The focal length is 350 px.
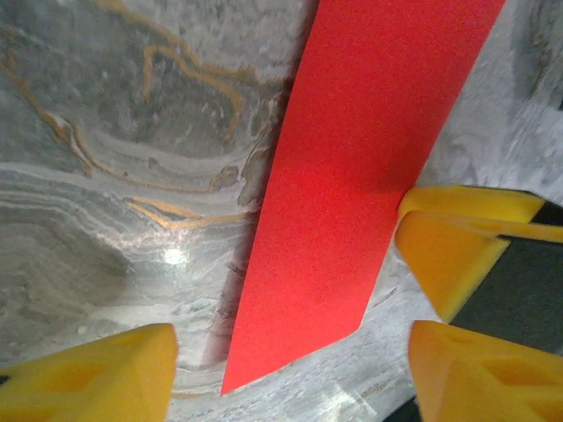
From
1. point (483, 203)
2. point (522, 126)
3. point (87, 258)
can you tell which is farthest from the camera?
point (522, 126)

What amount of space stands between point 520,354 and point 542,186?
38.4 centimetres

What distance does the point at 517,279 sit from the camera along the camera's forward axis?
10.6 centimetres

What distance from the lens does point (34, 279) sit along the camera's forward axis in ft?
0.259

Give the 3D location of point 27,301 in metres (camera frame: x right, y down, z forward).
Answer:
(-0.061, 0.021, 0.080)

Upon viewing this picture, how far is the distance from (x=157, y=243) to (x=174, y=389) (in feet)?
0.219

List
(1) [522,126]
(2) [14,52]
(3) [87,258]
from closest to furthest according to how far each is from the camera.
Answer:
(2) [14,52] < (3) [87,258] < (1) [522,126]

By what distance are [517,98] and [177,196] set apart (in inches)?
8.85

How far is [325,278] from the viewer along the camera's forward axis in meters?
0.162

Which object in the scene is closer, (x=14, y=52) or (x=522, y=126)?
(x=14, y=52)

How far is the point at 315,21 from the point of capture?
96 mm

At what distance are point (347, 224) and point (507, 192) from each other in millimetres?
87

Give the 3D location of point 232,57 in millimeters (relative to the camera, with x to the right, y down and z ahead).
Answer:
(-13, -39, 86)

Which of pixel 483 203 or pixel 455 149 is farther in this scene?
pixel 455 149

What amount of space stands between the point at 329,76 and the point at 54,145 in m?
0.078

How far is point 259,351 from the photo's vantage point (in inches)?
6.03

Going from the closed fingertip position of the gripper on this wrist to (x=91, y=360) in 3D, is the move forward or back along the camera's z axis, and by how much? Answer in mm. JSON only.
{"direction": "back", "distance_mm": 22}

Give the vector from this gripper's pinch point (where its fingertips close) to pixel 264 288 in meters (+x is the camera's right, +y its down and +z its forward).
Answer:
(-0.010, -0.005, 0.043)

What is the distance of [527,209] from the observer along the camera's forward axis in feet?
0.520

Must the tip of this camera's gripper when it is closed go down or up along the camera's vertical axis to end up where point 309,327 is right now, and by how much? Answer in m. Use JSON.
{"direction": "down", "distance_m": 0.023}

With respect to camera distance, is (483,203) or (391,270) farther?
(391,270)

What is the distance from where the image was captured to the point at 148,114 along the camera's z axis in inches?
3.11

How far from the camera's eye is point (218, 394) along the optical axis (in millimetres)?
149

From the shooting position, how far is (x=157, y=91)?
3.07 inches

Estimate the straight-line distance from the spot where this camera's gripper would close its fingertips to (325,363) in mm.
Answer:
130

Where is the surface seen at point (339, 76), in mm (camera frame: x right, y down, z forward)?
(17, -43, 110)
